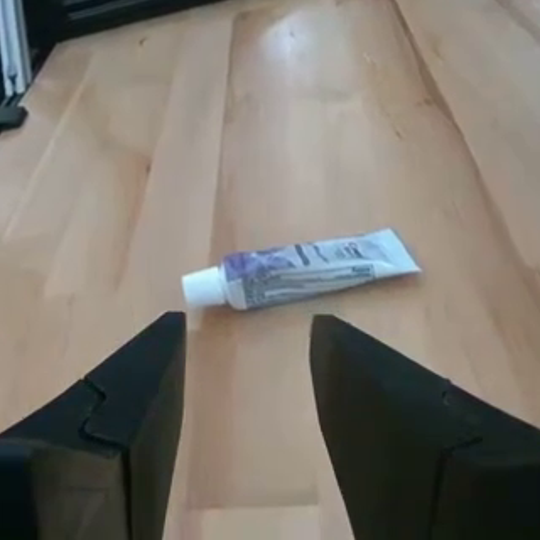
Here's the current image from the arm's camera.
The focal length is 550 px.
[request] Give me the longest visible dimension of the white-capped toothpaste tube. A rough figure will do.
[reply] about 0.10 meters
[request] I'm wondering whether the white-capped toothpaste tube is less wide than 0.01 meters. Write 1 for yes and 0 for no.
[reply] 0
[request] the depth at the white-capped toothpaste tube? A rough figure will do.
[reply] about 0.24 meters
